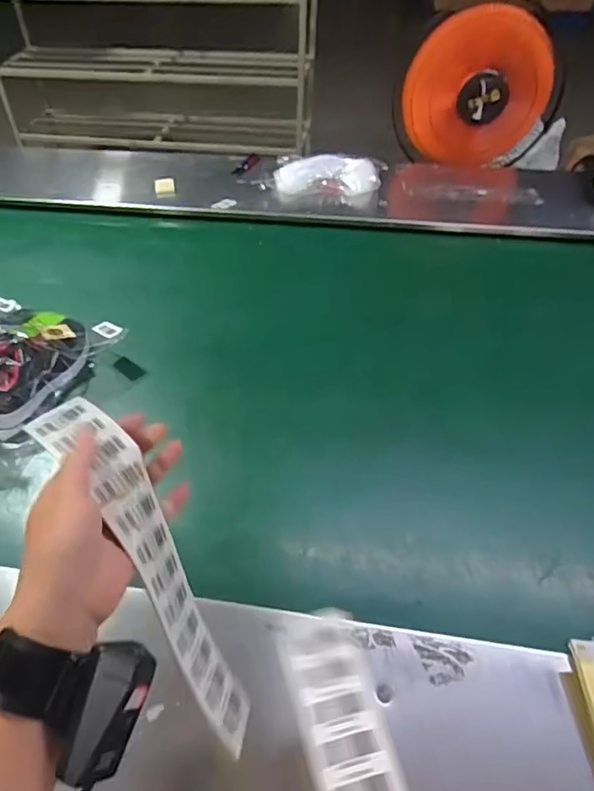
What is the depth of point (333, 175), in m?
1.111
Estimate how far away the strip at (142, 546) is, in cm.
40.7
